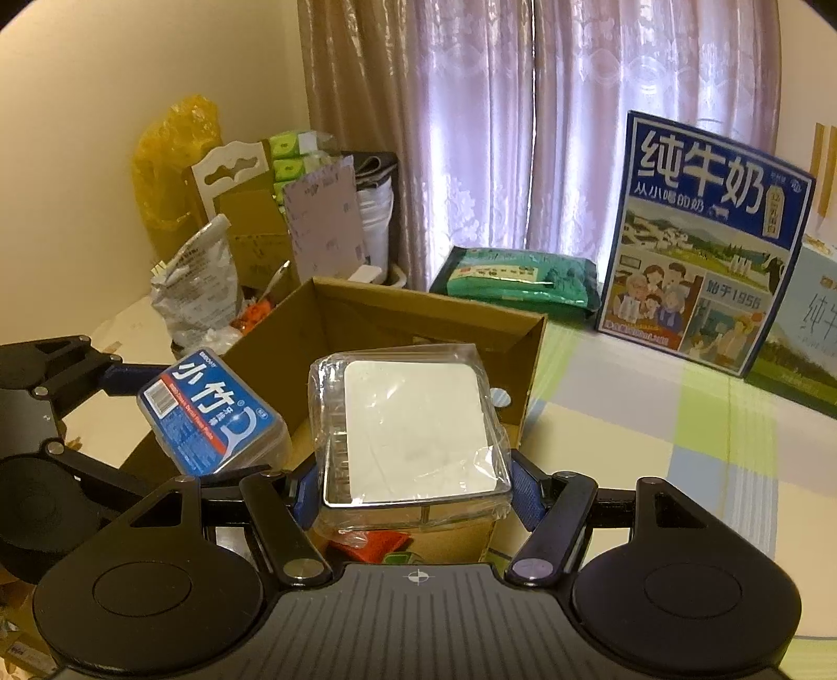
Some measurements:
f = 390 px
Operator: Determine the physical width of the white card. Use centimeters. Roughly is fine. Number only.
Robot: 5
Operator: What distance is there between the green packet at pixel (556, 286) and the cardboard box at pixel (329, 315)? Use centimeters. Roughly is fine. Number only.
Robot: 28
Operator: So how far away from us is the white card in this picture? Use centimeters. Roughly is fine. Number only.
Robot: 13
